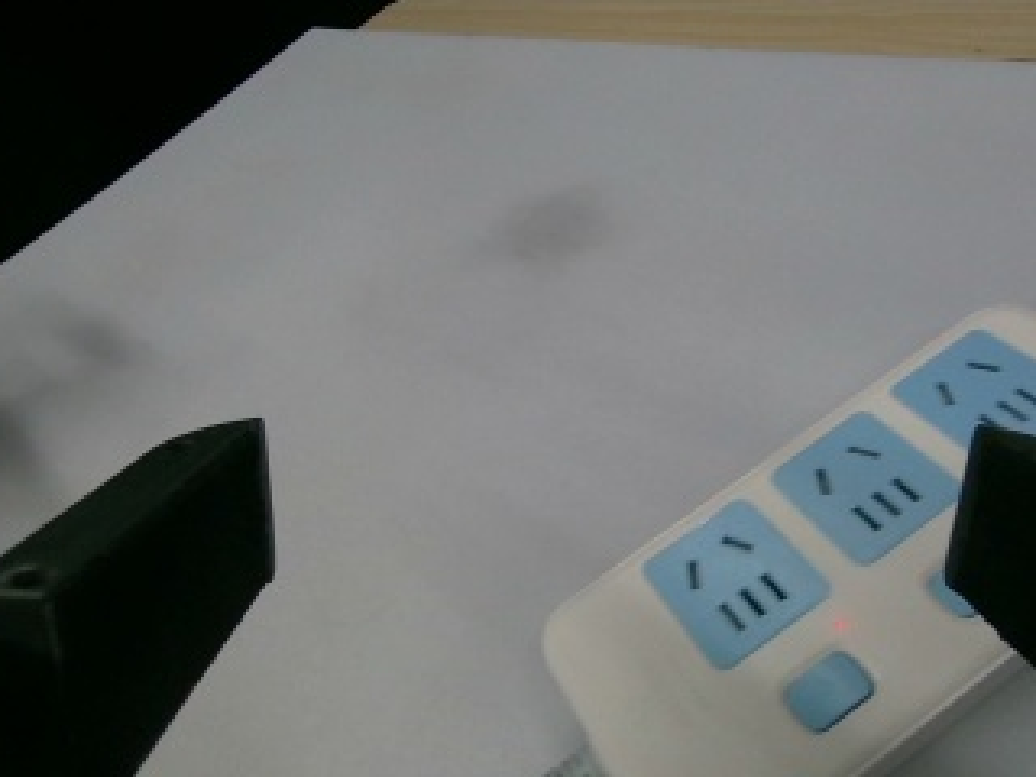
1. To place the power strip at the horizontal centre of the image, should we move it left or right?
left
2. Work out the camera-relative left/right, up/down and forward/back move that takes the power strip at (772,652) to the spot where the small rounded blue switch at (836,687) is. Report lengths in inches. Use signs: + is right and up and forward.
[0.4, -0.2, -0.3]
